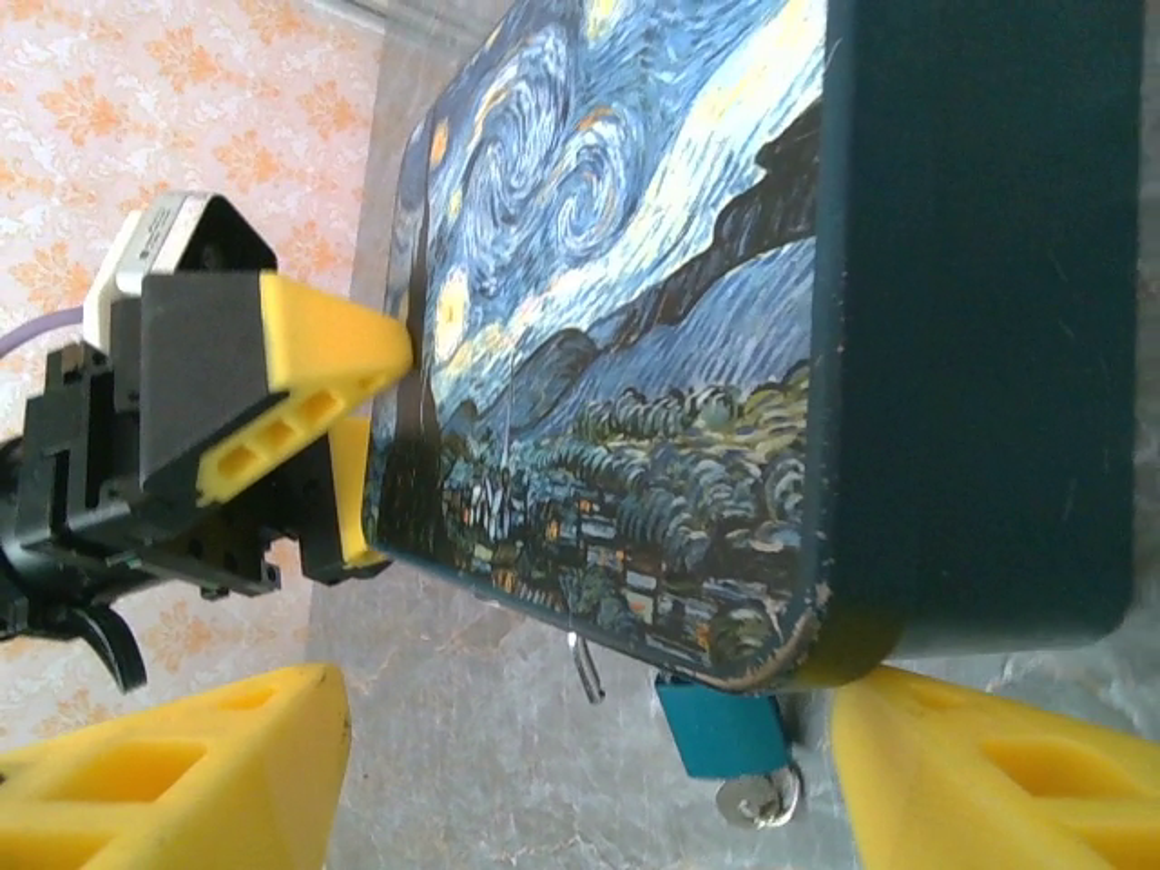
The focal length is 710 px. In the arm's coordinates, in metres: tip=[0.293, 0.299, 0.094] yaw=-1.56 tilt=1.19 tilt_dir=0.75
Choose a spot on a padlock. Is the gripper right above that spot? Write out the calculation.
Padlock: at (716, 727)
Going straight down, the gripper lands at: (607, 694)
Offset right in the picture ≈ -0.043 m (measured parallel to the ground, though from here the point appears right of the landing spot)
Offset up in the picture ≈ -0.011 m
Picture right, in the arm's axes = (cos(yaw), sin(yaw)) = (cos(-1.56), sin(-1.56)) = (0.011, -1.000)
Picture up, in the arm's axes = (-sin(yaw), cos(yaw)) = (1.000, 0.011)
Move = offset right × picture right + offset up × picture up = -0.043 × (0.011, -1.000) + (-0.011) × (1.000, 0.011) = (-0.011, 0.043) m
New position = tip + move = (0.293, 0.299) + (-0.011, 0.043) = (0.282, 0.342) m
Distance to move = √((-0.011)² + 0.043²) = 0.044 m
Lined up (within 0.02 m)? 0.044 ≥ 0.02, so no
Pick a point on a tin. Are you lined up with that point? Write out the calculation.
Tin: at (599, 272)
Going straight down, the gripper lands at: (607, 694)
Offset right in the picture ≈ 0.002 m
Offset up in the picture ≈ 0.062 m
Picture right, in the arm's axes = (cos(yaw), sin(yaw)) = (cos(-1.56), sin(-1.56)) = (0.011, -1.000)
Picture up, in the arm's axes = (-sin(yaw), cos(yaw)) = (1.000, 0.011)
Move = offset right × picture right + offset up × picture up = 0.002 × (0.011, -1.000) + 0.062 × (1.000, 0.011) = (0.062, -0.001) m
New position = tip + move = (0.293, 0.299) + (0.062, -0.001) = (0.355, 0.298) m
Distance to move = √(0.062² + (-0.001)²) = 0.062 m
Lined up (within 0.02 m)? 0.062 ≥ 0.02, so no
